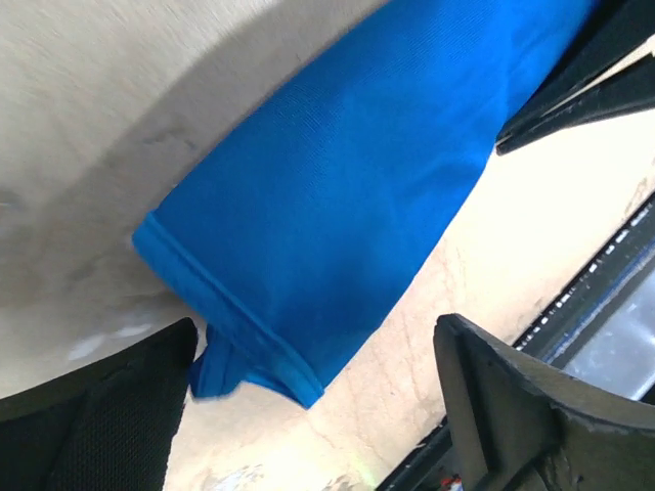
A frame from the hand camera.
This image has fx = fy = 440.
Question: What's the range from the camera to the surface at (x=584, y=134)?
Answer: It's roughly 0.239 meters from the lens.

Question: Tell me the distance from the camera to the surface at (x=70, y=25).
Answer: I'd estimate 0.099 meters.

Question: Which is further off, the surface at (x=433, y=24) or the surface at (x=573, y=463)?
Answer: The surface at (x=433, y=24) lies farther out.

Question: Quick one: the surface at (x=68, y=159) nearer the lens than the surface at (x=526, y=92)?
Answer: Yes

Question: how far away is the surface at (x=487, y=126) from the camera in this shot
Answer: I'd say 0.154 meters.

Question: What distance separates the surface at (x=68, y=159) from the surface at (x=573, y=463)?
Answer: Just about 0.126 meters.

Question: need distance the surface at (x=584, y=134) to the surface at (x=70, y=25)
Answer: Straight line: 0.245 meters.

